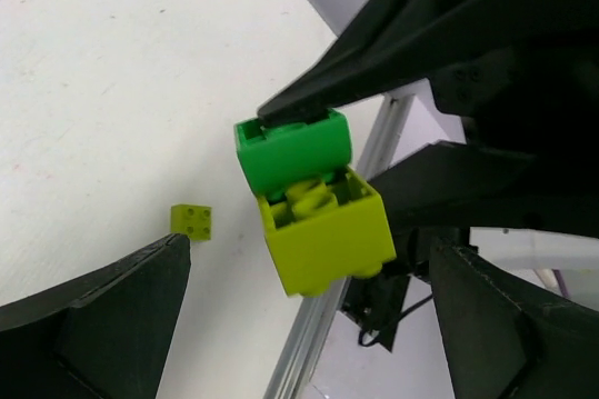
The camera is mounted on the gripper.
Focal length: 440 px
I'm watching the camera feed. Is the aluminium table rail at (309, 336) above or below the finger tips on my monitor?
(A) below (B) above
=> A
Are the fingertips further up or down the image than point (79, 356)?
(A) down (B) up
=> B
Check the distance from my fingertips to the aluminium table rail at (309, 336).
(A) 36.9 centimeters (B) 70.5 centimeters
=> A
